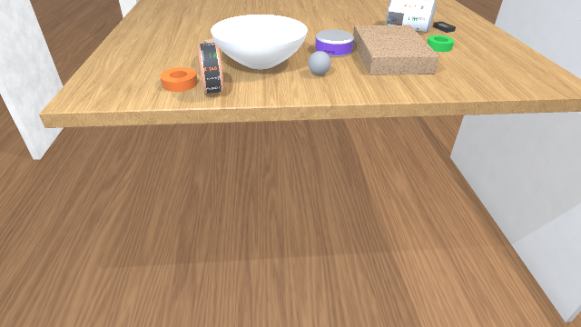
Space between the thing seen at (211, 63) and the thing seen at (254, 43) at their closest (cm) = 2.3 cm
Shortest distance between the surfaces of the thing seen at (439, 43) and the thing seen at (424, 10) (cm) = 5.3 cm
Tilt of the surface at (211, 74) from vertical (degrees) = 8 deg
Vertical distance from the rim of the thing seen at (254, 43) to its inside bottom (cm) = 6.8 cm
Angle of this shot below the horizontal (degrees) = 38 deg
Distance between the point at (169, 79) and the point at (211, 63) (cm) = 10.7 cm
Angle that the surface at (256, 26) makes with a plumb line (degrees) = 32 deg
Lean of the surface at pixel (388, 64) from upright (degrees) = 0 deg
